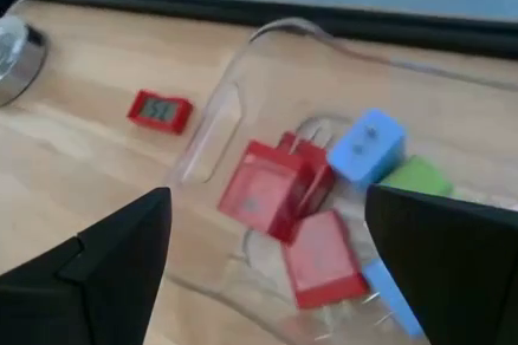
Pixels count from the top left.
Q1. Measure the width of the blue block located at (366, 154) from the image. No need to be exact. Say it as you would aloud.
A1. forty-seven millimetres

